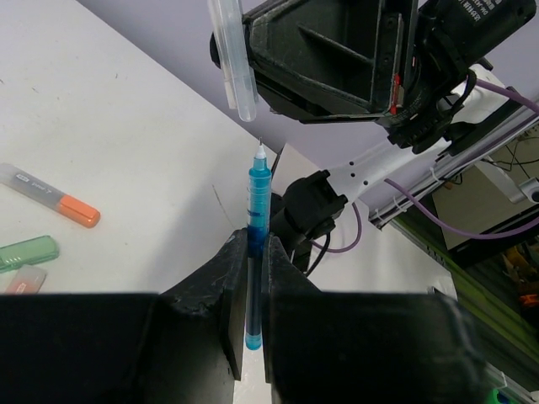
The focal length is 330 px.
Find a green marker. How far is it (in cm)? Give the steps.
Location: (38, 250)
Endpoints: (24, 241), (30, 264)
Apparent size = √((30 − 24)² + (264 − 241)²) = 24 px
True size ≈ 2.5 cm
Depth = focal length × true size / apparent size = 330 × 2.5 / 24 = 34.4 cm
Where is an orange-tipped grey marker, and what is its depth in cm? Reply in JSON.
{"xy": [13, 177], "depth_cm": 36.9}
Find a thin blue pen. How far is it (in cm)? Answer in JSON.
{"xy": [258, 174], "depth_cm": 12.3}
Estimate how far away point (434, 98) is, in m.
0.27
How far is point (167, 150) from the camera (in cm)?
55.1
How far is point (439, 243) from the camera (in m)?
3.11
